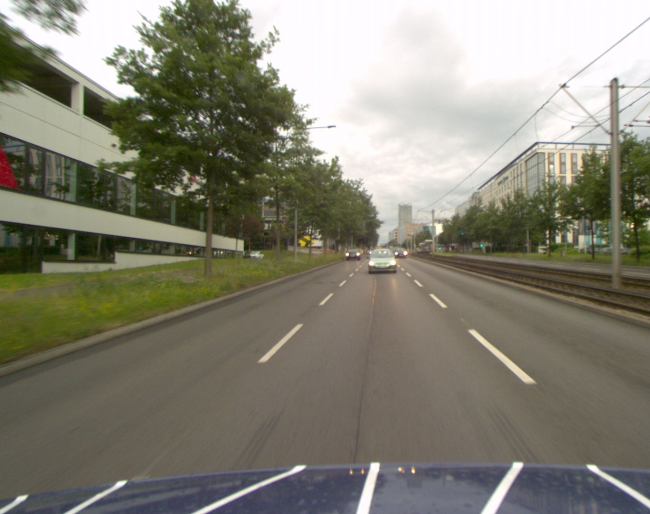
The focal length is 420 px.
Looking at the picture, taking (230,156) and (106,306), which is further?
(230,156)

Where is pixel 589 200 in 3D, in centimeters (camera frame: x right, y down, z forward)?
(2506, -535, 3693)

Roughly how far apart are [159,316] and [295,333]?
383 cm

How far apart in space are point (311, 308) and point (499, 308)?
515 centimetres

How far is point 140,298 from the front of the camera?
1299 centimetres

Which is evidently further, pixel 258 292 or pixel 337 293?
pixel 258 292

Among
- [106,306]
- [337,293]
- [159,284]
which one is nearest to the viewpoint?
[106,306]

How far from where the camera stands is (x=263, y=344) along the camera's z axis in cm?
785

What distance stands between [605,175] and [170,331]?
132 ft

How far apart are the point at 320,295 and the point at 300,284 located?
16.4ft

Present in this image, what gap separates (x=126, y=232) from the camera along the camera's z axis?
3047cm

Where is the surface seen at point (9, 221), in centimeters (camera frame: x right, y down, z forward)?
(-1432, -164, 2153)

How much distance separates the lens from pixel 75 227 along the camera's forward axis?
84.5ft

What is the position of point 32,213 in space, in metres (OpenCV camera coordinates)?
(-14.14, -2.14, 22.76)

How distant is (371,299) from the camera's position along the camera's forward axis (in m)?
13.4

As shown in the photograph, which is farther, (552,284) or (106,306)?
(552,284)

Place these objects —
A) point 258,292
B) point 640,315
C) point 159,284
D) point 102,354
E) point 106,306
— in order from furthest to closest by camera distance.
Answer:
point 258,292 > point 159,284 > point 106,306 > point 640,315 > point 102,354

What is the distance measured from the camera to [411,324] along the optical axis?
352 inches

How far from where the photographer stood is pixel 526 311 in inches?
379

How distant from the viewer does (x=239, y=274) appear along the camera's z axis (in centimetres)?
2128

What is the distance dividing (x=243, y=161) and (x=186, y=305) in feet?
24.4

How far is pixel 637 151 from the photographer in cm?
3343

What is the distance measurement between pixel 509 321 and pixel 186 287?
10.5m
